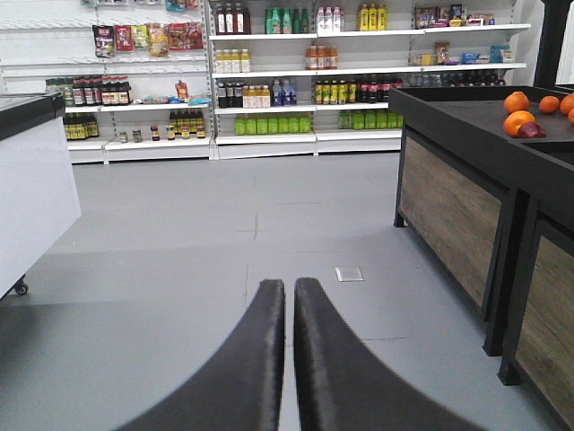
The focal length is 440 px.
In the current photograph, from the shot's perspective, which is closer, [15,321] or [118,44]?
[15,321]

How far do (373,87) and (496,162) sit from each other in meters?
2.809

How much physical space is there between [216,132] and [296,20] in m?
1.211

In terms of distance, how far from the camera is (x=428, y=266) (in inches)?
80.69

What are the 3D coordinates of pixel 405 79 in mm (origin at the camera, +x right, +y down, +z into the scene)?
(1107, -1104, 4046)

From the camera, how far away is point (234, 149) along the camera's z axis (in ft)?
12.833

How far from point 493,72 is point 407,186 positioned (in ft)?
7.927

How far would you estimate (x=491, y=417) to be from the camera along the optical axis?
4.097ft

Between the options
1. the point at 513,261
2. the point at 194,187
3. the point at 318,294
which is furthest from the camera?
the point at 194,187

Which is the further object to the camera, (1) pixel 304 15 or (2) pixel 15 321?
(1) pixel 304 15

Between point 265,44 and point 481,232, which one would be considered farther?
point 265,44

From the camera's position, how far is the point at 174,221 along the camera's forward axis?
2643mm

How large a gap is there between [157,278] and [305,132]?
2.400 m

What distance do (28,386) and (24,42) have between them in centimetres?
342.9

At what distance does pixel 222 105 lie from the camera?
3940 mm

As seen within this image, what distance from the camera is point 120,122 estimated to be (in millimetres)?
4105

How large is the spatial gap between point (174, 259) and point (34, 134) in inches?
35.44

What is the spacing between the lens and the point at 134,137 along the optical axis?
3.905 meters

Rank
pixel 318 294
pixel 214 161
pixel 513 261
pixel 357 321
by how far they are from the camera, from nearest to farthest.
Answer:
1. pixel 318 294
2. pixel 513 261
3. pixel 357 321
4. pixel 214 161

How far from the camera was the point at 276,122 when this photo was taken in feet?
13.181

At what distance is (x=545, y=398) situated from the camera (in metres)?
1.140

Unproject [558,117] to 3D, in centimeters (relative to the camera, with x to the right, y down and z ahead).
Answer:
(99.9, -30.4, 162.3)

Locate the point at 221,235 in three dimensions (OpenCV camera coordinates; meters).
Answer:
(-0.347, 0.193, 2.436)
